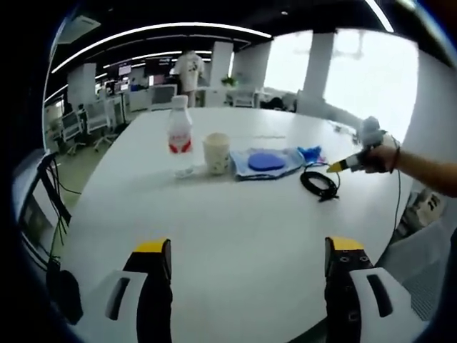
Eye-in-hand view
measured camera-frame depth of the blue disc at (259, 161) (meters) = 0.405
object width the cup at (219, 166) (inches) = 2.1
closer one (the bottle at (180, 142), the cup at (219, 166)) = bottle
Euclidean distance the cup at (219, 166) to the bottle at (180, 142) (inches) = 4.1
